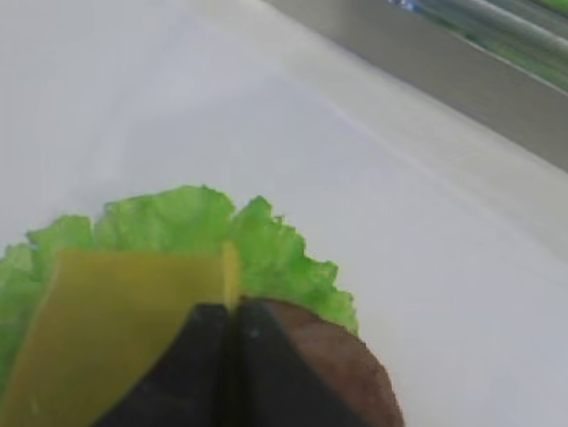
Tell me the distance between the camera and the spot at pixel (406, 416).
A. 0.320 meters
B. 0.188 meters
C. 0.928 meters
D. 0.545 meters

B. 0.188 meters

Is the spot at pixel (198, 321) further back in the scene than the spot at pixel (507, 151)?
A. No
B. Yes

A. No

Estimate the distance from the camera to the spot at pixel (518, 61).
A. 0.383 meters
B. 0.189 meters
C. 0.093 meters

B. 0.189 meters

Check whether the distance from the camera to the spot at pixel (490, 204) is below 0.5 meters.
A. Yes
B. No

A. Yes

